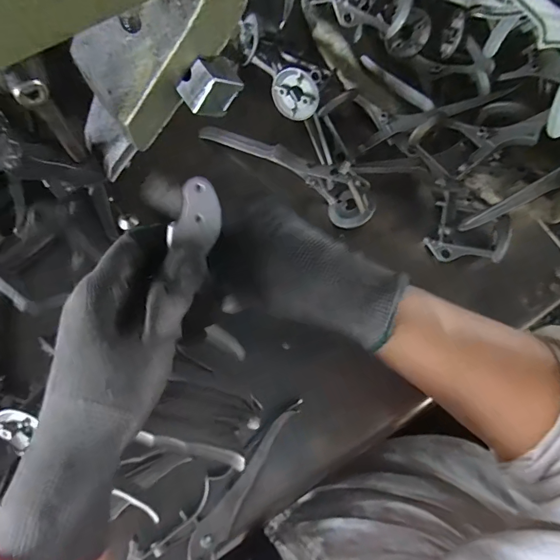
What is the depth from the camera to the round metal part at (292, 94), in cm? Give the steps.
Edges: (296, 67), (296, 121)
True size parallel to the image plane ≈ 4.8 cm
Size in the image = 121 - 67 = 54 px
Focal length ≈ 410 px
Depth = focal length * true size / size in the image = 410 * 4.8 / 54 = 36.4 cm
